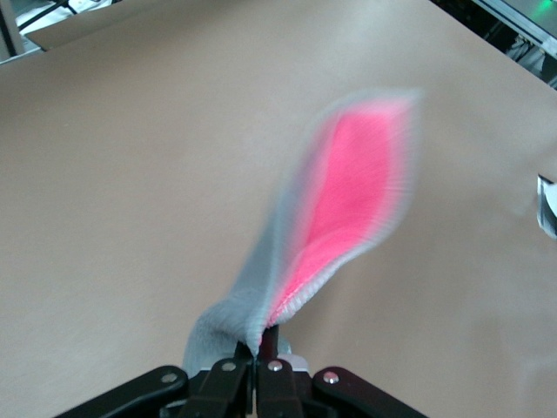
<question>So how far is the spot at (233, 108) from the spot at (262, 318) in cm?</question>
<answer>46.1 cm</answer>
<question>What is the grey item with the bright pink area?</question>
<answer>It is a soft piece of fabric that resembles a sock.</answer>
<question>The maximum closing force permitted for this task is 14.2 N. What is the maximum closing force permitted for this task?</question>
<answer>The maximum permitted closing force is 14.2 N.</answer>
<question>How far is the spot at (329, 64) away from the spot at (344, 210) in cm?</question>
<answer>60.8 cm</answer>
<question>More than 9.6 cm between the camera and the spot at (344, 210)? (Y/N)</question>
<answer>Y</answer>
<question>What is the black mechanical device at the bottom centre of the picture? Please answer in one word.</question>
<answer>Gripper</answer>
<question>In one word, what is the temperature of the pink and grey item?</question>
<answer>Indeterminable</answer>
